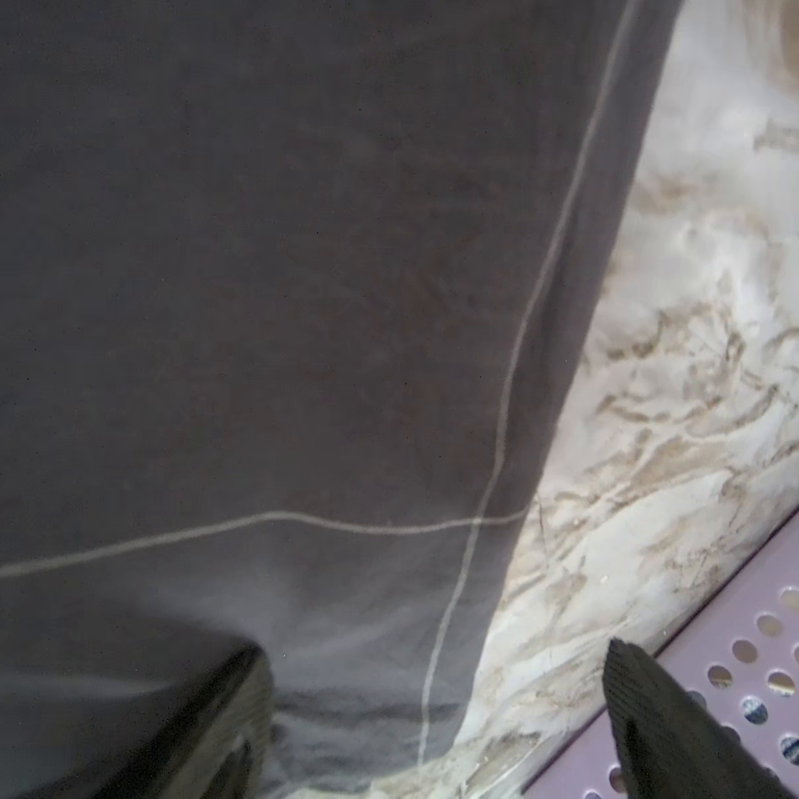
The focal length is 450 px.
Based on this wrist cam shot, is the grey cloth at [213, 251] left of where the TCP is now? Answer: Yes.
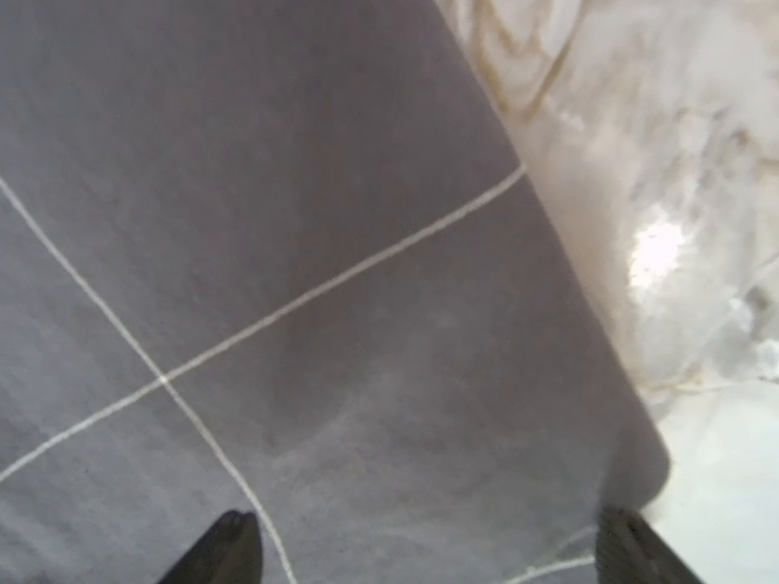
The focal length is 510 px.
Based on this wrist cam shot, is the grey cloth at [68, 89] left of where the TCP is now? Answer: Yes.
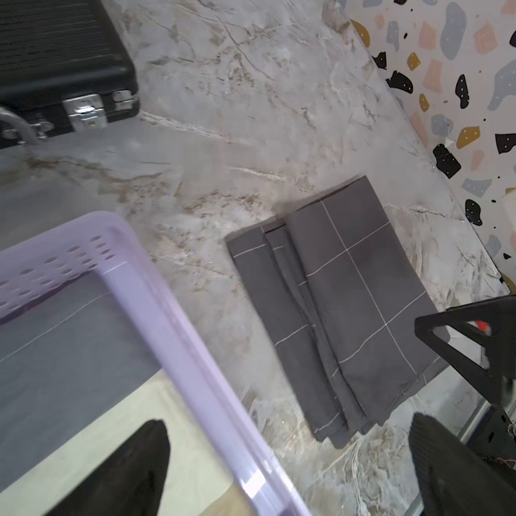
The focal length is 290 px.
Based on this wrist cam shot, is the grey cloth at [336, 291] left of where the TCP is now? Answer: No.
